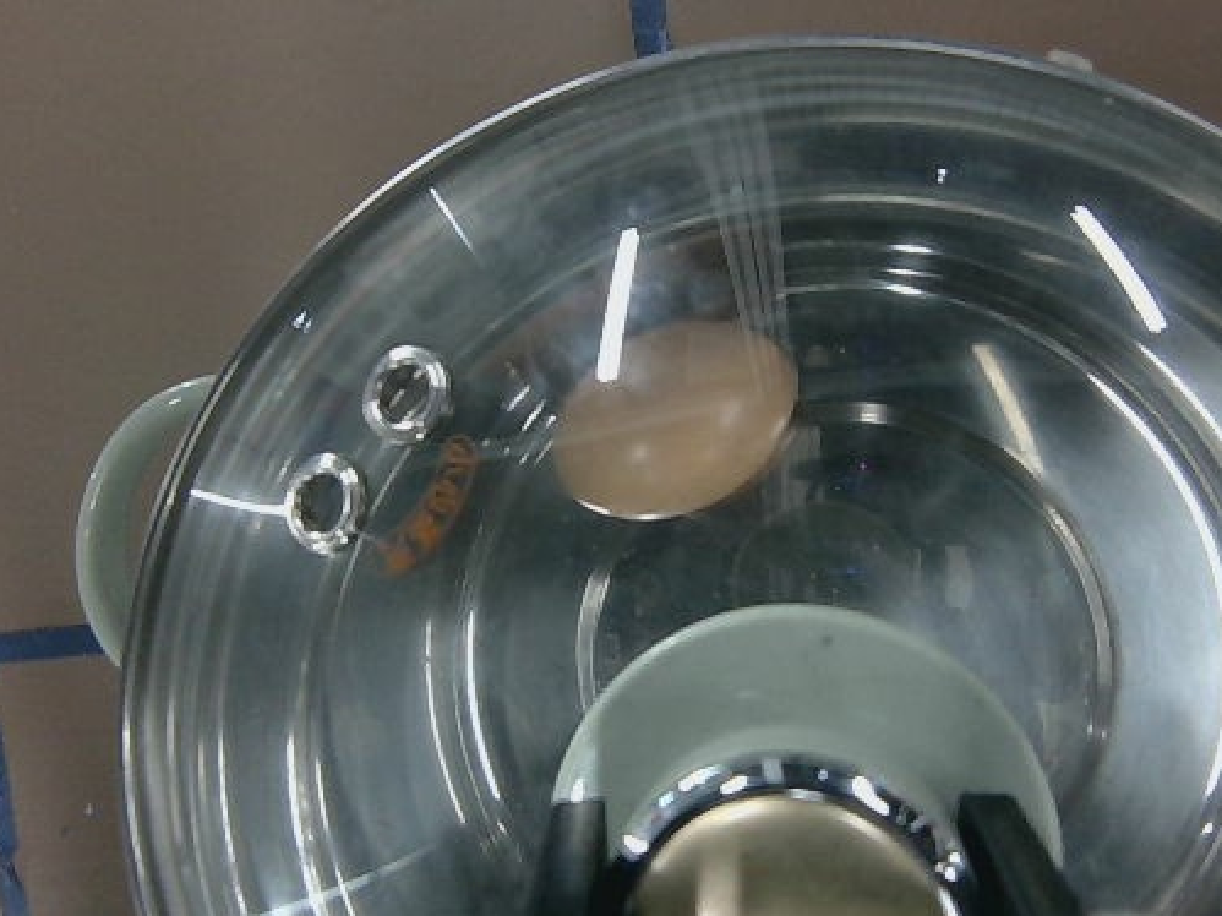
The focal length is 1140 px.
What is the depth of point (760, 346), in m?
0.25
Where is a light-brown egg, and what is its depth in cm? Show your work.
Pixel: (659, 439)
Edges: (586, 506), (765, 338)
Size in pixels = sqrt((765 - 586)^2 + (506 - 338)^2) = 245 px
True size ≈ 5.8 cm
Depth = focal length * true size / size in pixels = 1140 * 5.8 / 245 = 27.0 cm
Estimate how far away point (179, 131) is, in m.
0.34
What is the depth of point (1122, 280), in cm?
20.2
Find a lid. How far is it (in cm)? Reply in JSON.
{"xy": [659, 383], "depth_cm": 25.1}
